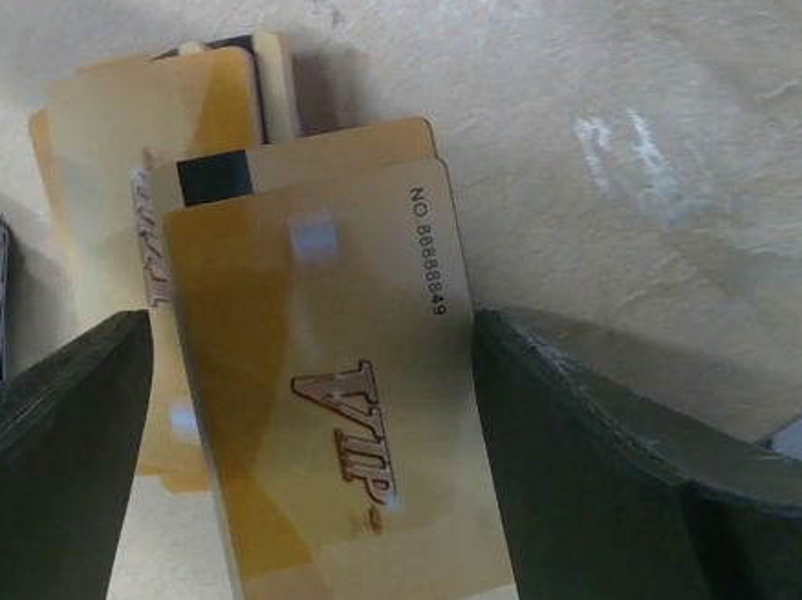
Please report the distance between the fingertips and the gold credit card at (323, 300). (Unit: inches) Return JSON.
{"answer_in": 0.5}
